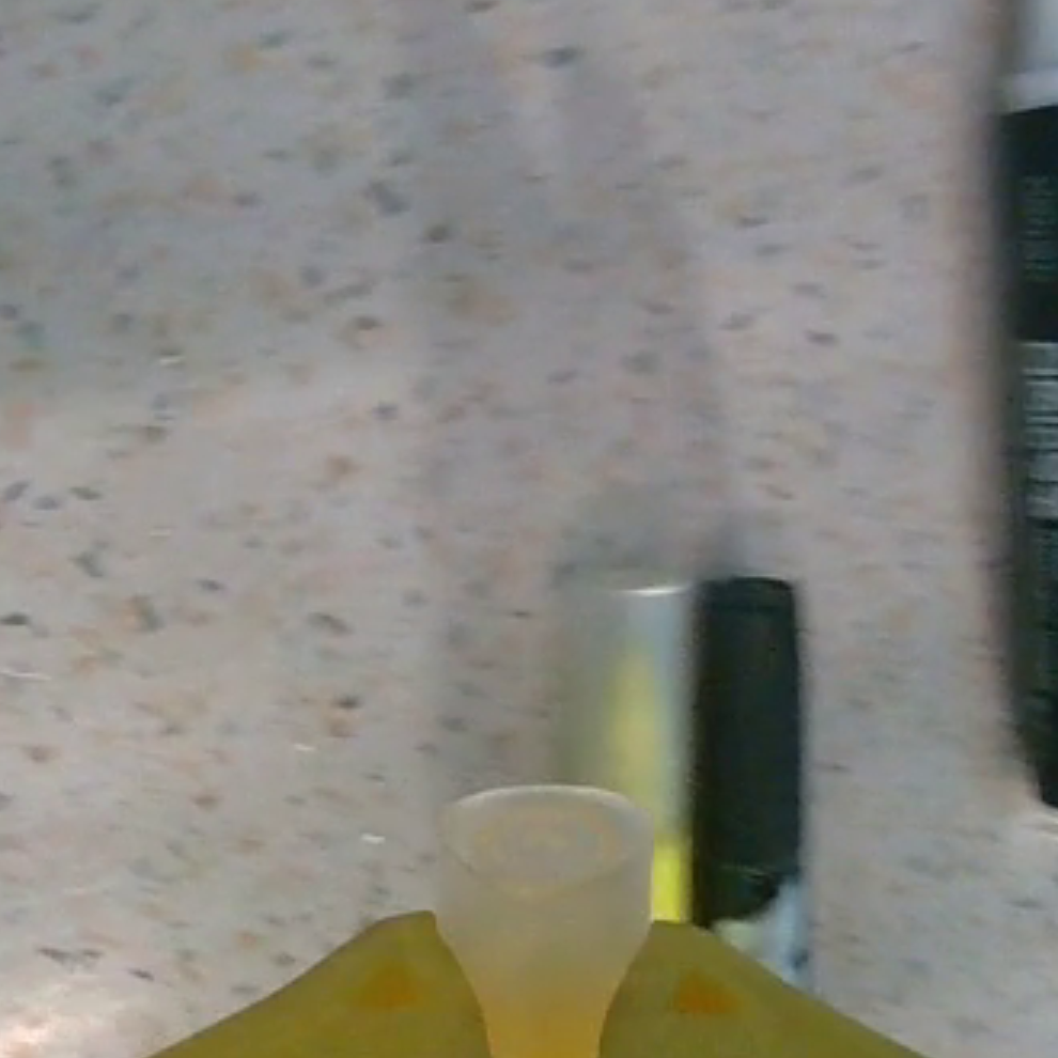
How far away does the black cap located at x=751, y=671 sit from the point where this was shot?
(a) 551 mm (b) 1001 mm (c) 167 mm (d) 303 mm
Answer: (c)
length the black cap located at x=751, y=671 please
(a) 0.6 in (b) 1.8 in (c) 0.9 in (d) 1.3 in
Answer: (b)
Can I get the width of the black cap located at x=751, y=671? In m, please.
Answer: 0.015 m
